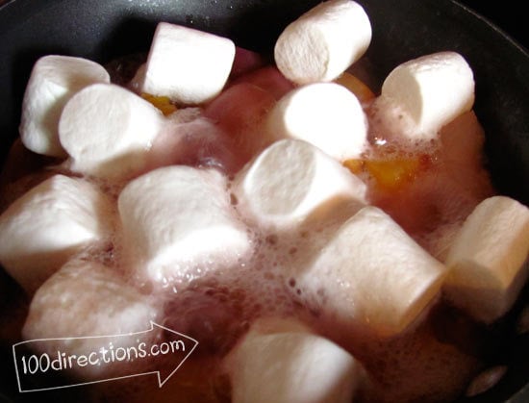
Please report the distance between the lens and the marshmallow seen at <372, 274>. Approximately 0.216 meters.
Point <438, 115> is further than point <379, 220> by how much? Approximately 0.036 meters.
how far away is point <78, 26> from the camera in this shot Approximately 0.279 meters.
Quick one: depth of point <150, 75>? Approximately 0.267 meters.
Please determine how far apart the marshmallow seen at <372, 274> and point <379, 220> are. Approximately 0.015 meters.
